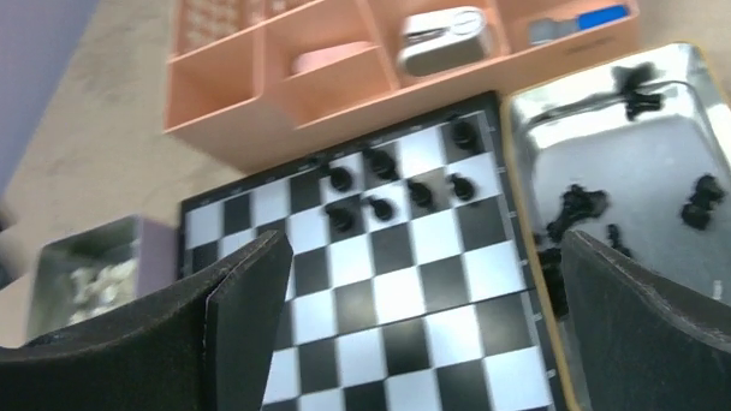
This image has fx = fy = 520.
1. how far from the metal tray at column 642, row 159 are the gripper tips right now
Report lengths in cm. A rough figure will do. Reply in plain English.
It's 22cm.
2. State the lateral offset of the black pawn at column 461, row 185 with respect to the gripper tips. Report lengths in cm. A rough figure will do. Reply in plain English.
Probably 2cm to the right.
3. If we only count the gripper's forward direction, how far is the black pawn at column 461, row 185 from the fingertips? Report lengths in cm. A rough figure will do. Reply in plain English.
About 13cm along the axis.
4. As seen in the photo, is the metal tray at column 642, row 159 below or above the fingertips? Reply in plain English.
The metal tray at column 642, row 159 appears above the fingertips in the photo.
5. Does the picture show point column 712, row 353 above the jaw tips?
No.
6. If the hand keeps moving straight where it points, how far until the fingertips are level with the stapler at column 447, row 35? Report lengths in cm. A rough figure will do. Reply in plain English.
It's 22cm.
